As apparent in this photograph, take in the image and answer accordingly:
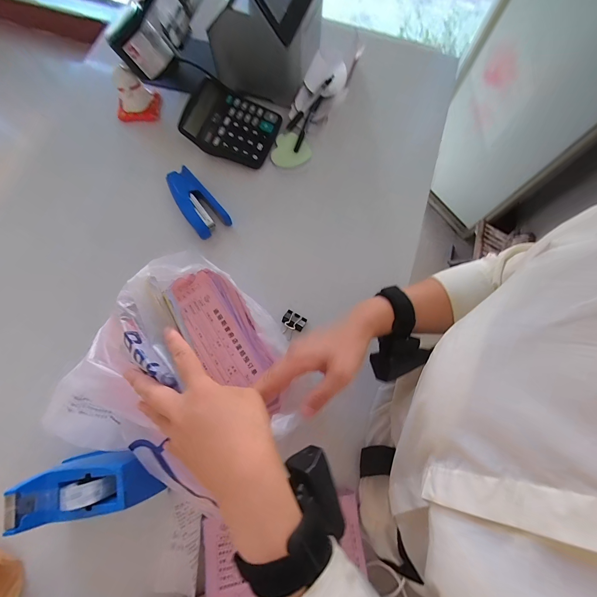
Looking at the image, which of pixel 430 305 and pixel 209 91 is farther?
pixel 209 91

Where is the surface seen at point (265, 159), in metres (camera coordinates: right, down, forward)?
(-0.057, -0.235, 0.494)

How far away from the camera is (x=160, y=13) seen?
473mm

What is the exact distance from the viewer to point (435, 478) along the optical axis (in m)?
0.21

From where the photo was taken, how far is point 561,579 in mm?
143

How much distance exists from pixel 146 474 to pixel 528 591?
320mm

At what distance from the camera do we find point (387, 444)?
0.34 metres

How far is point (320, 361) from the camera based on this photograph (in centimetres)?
29.5

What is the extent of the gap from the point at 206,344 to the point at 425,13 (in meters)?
2.08

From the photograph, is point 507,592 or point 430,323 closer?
point 507,592

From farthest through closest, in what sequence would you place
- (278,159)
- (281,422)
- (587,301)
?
(278,159), (281,422), (587,301)

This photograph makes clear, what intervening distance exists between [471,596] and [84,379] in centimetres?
35.2

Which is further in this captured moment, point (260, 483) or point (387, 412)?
point (387, 412)

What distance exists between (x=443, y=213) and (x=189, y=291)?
136.7 cm

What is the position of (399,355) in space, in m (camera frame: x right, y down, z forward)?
(0.114, 0.064, 0.327)

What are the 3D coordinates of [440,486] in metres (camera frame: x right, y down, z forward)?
(0.097, 0.129, 0.200)

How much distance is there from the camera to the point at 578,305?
179mm

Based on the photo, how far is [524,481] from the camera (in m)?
0.17

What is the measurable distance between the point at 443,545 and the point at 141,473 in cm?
28.4

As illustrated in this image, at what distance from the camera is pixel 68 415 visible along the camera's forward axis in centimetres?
30.0

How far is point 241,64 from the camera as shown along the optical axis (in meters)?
0.48

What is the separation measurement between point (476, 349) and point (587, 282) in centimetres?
7.6

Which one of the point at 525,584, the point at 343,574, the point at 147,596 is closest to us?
the point at 525,584
